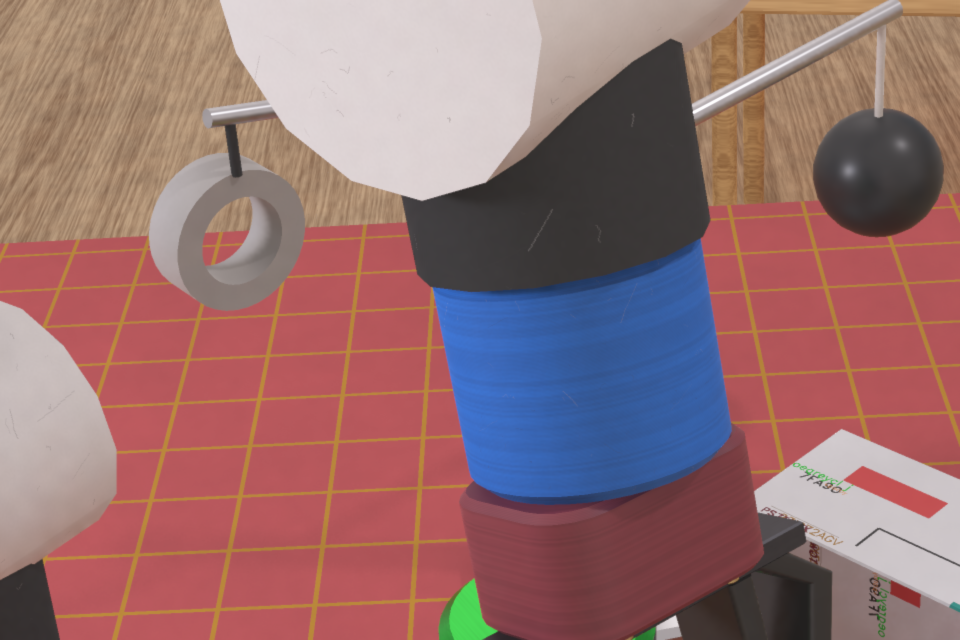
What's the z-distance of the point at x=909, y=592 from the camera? 74cm.
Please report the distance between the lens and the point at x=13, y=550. 62cm.
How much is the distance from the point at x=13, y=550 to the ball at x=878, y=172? 42cm.
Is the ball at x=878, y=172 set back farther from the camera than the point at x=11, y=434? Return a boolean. True
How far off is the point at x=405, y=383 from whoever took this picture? 103cm.
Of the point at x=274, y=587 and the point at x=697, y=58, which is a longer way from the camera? The point at x=697, y=58.
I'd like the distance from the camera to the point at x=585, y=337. 42cm.
